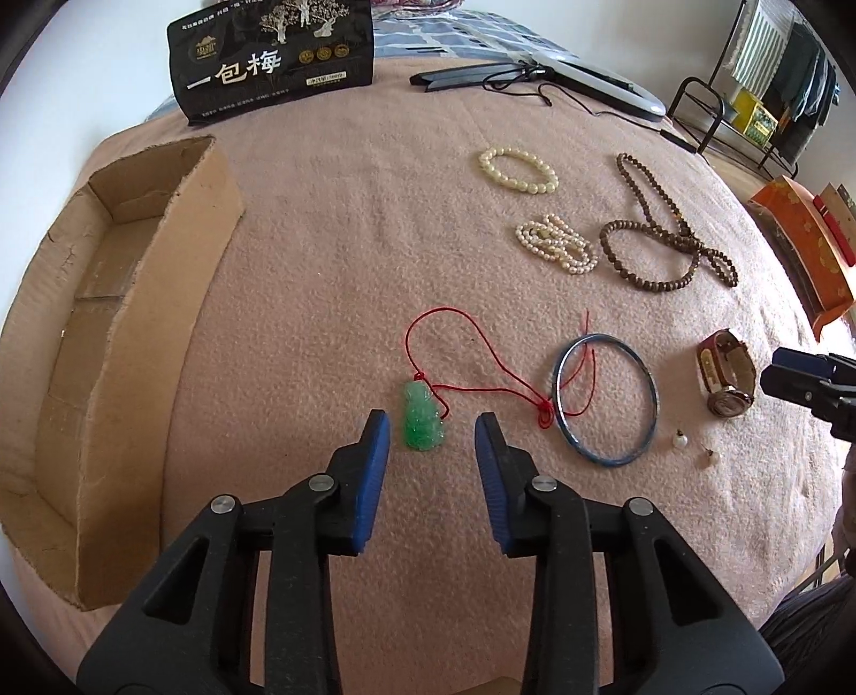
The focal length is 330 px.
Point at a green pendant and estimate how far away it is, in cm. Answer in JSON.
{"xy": [422, 416], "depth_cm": 13.6}
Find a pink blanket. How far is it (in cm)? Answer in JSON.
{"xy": [346, 256], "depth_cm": 17.7}
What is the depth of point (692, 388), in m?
0.154
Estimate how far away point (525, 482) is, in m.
0.076
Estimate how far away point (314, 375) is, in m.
0.146
